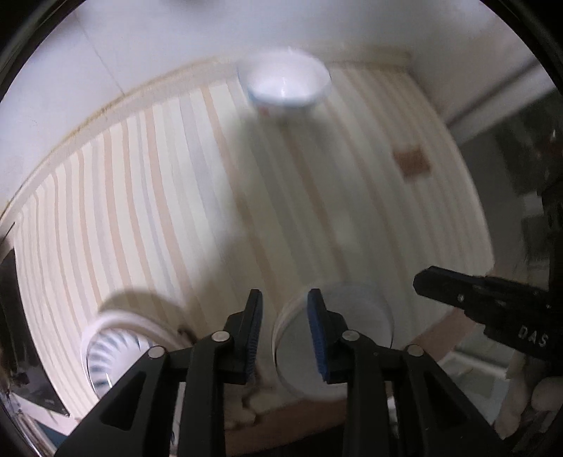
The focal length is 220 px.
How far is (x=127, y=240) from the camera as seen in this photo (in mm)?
226

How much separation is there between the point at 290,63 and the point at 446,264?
1.229ft

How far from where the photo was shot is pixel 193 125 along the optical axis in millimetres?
253

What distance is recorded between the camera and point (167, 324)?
221 mm

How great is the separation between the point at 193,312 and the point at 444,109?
1.980 ft

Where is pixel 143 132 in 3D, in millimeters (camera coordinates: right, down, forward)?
(-206, -157, 244)

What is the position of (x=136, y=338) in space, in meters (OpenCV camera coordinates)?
(-0.161, 0.110, 0.179)

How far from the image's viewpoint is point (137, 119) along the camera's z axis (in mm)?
242

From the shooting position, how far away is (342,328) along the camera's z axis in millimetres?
87

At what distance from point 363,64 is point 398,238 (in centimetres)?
34.1

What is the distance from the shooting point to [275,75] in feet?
0.708

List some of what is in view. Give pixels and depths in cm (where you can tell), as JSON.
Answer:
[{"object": "white wall", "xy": [141, 42]}, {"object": "striped tablecloth", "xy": [176, 183], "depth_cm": 24.2}, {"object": "plain white bowl", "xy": [368, 313], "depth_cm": 15.9}, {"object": "blue-striped bowl", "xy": [116, 348], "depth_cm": 18.3}]

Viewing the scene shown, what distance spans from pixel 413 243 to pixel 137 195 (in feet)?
1.259

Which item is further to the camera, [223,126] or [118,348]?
[223,126]

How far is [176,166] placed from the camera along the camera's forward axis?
0.244 m

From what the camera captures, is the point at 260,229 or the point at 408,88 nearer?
the point at 260,229

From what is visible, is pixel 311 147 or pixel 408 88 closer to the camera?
pixel 311 147

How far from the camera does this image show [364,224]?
0.262 meters
